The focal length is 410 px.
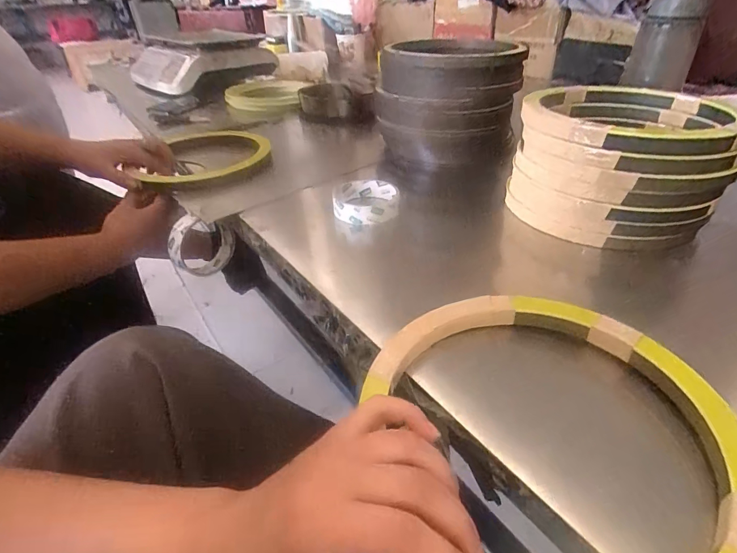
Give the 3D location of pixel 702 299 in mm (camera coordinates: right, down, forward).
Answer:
(379, 25, 459)

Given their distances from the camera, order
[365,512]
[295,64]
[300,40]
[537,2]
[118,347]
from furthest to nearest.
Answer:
[300,40] → [295,64] → [537,2] → [118,347] → [365,512]

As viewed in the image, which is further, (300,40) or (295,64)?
(300,40)

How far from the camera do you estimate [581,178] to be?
0.417 metres

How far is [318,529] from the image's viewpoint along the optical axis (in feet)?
0.624

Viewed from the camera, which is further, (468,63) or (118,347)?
(468,63)

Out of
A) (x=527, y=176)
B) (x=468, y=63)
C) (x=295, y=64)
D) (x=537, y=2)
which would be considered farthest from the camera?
(x=295, y=64)

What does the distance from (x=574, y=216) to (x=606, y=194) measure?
4.3 centimetres

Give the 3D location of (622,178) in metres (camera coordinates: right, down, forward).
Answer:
(0.246, -0.095, 0.392)

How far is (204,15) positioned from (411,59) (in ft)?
5.874

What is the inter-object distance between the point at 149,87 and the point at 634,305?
1.294m

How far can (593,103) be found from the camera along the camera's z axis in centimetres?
53.2

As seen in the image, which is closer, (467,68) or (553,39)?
(467,68)

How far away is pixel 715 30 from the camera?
0.865m

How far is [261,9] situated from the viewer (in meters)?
1.492

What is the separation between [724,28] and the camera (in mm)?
865

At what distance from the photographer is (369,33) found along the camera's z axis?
1322 millimetres

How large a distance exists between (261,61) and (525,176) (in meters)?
0.919

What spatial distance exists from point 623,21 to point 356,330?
1.023 m

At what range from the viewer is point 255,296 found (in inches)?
60.84

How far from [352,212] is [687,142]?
343 millimetres

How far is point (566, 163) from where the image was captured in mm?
422

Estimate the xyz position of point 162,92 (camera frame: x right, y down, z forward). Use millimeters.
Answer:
(-561, -503, 1135)
